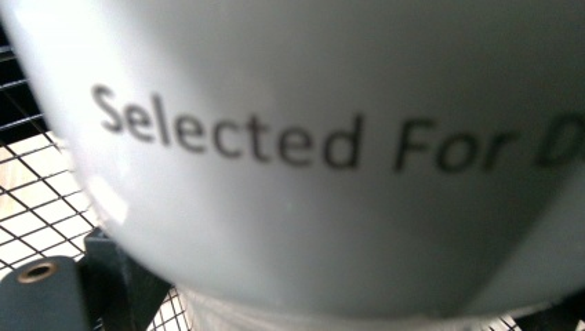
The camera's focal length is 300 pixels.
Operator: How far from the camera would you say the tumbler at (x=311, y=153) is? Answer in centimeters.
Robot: 4.1 cm
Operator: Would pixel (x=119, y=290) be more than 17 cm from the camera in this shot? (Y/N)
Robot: N
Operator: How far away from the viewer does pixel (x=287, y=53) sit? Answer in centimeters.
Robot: 3.6 cm
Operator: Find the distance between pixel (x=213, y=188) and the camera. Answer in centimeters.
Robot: 4.6 cm
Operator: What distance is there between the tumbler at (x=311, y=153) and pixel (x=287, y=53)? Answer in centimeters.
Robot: 1.3 cm
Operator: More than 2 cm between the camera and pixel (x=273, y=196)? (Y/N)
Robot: Y
